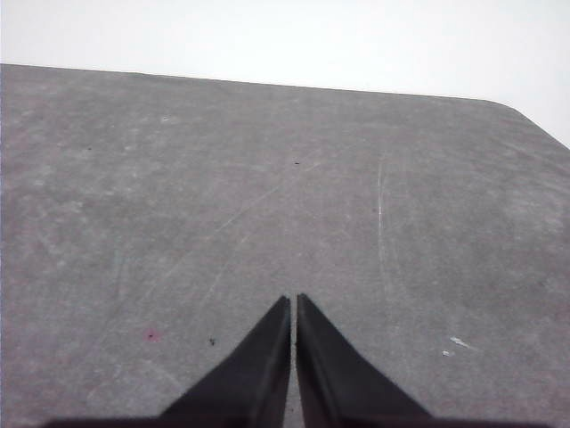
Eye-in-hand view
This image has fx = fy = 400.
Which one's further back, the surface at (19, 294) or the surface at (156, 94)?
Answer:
the surface at (156, 94)
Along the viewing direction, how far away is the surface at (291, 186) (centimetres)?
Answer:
approx. 40.9 centimeters
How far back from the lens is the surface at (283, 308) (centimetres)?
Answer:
approx. 11.3 centimeters
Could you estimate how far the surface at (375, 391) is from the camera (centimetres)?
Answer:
approx. 7.3 centimeters
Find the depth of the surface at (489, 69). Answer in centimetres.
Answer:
approx. 66.9 centimeters
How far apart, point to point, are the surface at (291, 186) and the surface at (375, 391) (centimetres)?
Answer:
approx. 34.2 centimeters
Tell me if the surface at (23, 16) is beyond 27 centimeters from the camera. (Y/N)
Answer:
Y
